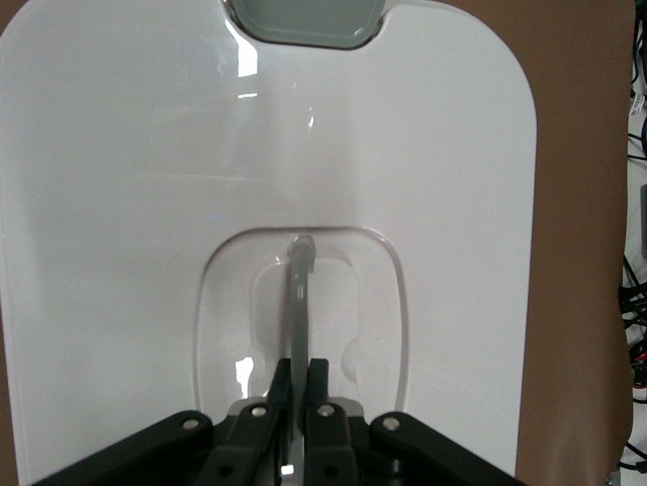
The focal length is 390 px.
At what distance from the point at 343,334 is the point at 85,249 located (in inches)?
4.05

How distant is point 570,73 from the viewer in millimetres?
467

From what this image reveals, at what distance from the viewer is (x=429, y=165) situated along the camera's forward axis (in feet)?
0.59

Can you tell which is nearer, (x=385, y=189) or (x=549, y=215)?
(x=385, y=189)

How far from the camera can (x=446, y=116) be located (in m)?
0.18

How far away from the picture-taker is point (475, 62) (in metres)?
0.18

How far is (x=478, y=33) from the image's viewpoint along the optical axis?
18.4 cm

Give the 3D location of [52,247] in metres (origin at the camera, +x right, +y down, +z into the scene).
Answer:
(-0.091, 0.000, 0.129)

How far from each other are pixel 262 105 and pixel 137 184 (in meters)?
0.05

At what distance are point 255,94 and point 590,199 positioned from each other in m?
0.50

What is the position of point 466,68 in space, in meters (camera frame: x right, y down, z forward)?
(0.066, -0.084, 0.183)

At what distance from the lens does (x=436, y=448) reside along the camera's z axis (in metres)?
0.10

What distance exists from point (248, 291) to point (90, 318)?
0.182 ft

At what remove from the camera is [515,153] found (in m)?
0.20

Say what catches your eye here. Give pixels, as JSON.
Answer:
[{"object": "clear handle", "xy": [299, 293]}]

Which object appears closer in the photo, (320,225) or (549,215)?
(320,225)

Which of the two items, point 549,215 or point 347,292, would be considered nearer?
point 347,292

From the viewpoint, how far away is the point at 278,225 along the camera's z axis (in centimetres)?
15.7
